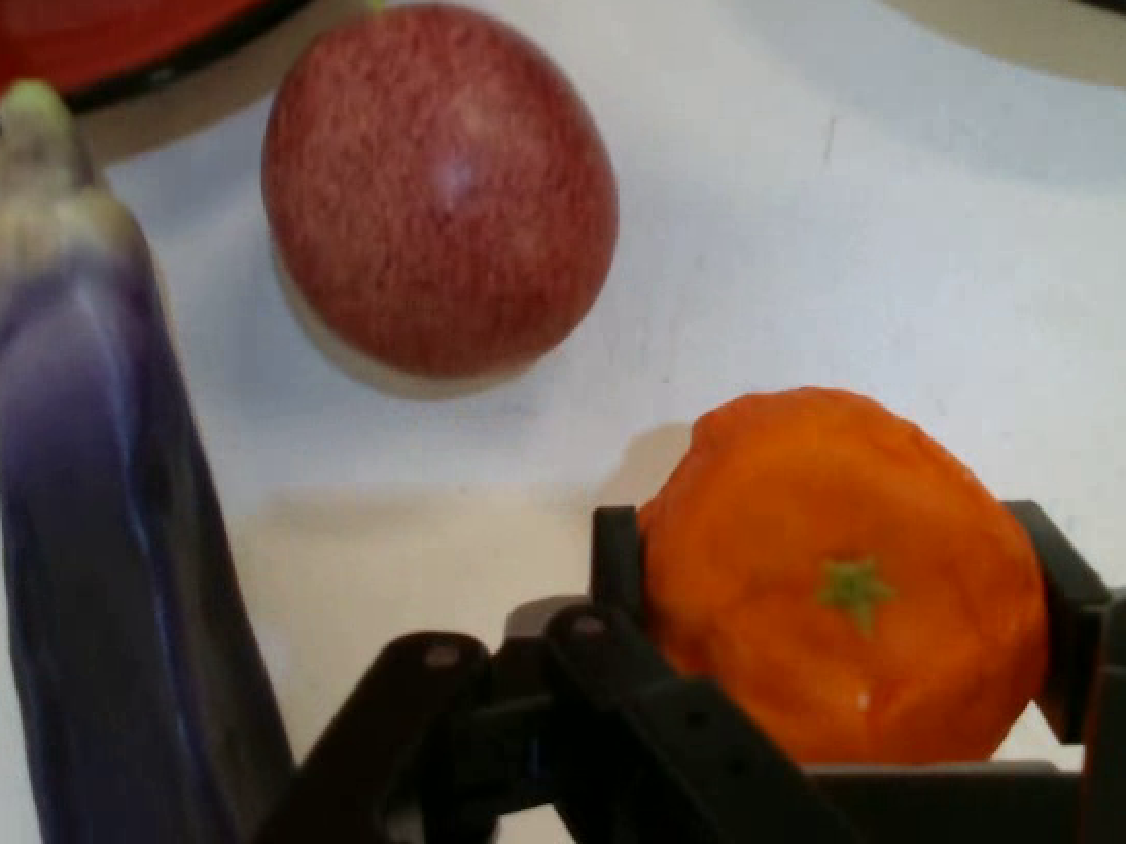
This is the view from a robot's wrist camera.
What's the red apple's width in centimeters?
6.0 cm
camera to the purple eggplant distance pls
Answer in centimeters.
21.5 cm
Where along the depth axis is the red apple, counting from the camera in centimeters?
20.4 cm
